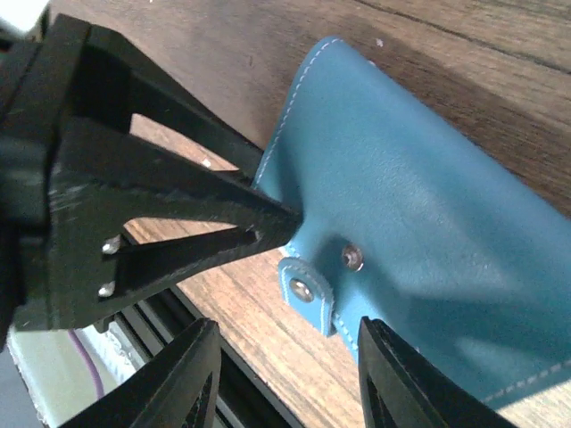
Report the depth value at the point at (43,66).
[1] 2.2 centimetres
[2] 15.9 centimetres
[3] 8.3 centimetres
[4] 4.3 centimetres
3
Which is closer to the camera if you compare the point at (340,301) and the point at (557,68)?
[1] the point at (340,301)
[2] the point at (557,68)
2
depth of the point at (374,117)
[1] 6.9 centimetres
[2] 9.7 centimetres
2
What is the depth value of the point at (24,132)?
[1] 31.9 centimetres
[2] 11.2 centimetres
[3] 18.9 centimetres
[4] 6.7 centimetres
4
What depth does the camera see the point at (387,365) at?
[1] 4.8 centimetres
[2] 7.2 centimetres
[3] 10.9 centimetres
2
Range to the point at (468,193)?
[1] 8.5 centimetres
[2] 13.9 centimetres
1
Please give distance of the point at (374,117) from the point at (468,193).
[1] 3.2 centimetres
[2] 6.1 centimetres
1
